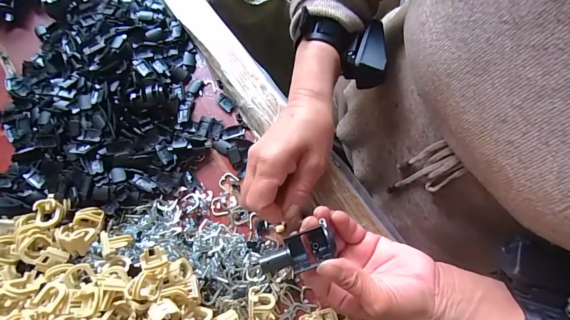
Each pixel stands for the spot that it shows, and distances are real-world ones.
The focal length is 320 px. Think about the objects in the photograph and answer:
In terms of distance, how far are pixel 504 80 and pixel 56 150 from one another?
0.391m

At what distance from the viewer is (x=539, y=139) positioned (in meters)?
0.193

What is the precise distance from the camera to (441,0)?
0.215 metres

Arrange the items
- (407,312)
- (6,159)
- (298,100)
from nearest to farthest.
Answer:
(407,312) < (298,100) < (6,159)

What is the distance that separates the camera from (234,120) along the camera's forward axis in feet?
1.183

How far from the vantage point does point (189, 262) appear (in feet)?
0.986

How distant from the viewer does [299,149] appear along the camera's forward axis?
0.834 feet

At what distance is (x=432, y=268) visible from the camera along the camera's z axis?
0.805ft

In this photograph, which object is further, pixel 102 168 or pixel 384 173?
pixel 384 173

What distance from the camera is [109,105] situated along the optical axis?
33.3 centimetres

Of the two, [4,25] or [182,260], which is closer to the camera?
[182,260]

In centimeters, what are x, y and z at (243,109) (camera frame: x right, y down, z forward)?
(-4.6, -5.6, 35.8)

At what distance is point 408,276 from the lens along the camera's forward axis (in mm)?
239

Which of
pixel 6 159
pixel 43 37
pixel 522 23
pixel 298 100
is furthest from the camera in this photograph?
pixel 43 37

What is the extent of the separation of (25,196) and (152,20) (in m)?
0.238

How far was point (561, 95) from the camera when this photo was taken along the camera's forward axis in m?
0.179

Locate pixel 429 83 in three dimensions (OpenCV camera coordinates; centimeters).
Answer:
(10.7, -5.6, 23.8)

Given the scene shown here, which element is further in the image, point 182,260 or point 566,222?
point 182,260

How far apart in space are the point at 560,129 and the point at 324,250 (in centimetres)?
15.9

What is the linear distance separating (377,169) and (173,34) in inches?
11.40

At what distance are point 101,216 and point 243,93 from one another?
0.188 metres

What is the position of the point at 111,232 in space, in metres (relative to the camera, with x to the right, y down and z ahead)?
(-0.168, 0.070, 0.312)

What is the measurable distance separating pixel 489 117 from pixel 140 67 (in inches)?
13.47
